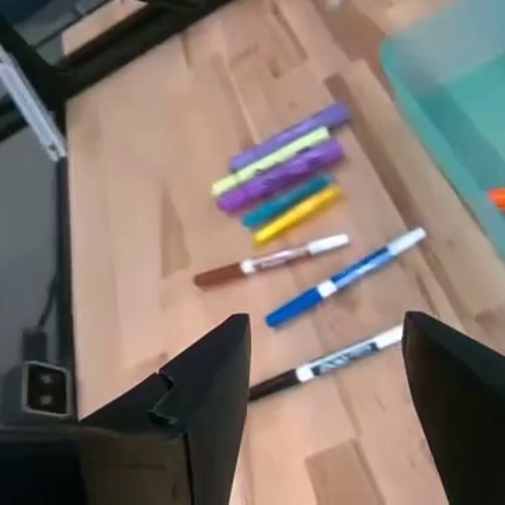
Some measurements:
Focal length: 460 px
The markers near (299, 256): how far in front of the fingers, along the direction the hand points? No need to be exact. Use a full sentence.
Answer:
The gripper's remaining advance to be level with the markers near (299, 256) is 25 cm.
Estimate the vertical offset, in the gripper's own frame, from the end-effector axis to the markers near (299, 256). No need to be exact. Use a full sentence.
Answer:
The gripper's vertical error to the markers near (299, 256), expressed in its own frame, is 8 cm down.
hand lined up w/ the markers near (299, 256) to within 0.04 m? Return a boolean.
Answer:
False
